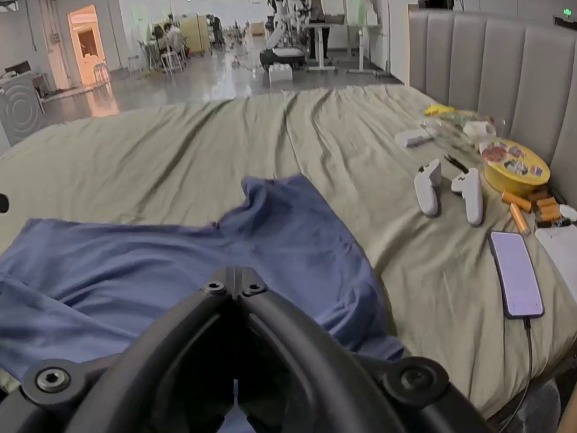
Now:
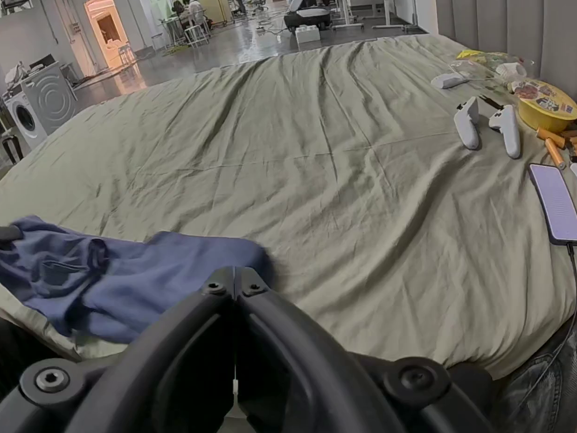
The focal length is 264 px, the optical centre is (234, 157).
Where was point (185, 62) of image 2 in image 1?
[158, 88]
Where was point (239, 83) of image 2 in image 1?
[199, 124]
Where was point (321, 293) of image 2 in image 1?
hidden
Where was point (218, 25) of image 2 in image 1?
[195, 54]
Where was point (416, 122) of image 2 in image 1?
[374, 184]
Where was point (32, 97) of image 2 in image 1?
[0, 104]
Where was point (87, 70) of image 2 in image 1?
[60, 83]
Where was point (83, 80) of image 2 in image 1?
[55, 91]
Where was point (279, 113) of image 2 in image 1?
[233, 163]
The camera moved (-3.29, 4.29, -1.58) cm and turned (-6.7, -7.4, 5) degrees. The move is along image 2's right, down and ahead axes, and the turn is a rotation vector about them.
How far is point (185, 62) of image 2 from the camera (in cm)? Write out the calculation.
In image 1: (158, 88)
Lens distortion: small
With the camera's turn undone = (158, 88) rotated by (6.7, 7.4, -5) degrees = (185, 62)
Shift in x = 185 − 185 = 0 px, too small to triangulate
Estimated depth ≈ 442.2 cm
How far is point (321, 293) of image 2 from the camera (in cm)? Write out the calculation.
In image 1: hidden, so can't triangulate
Estimated depth ≈ 25.6 cm
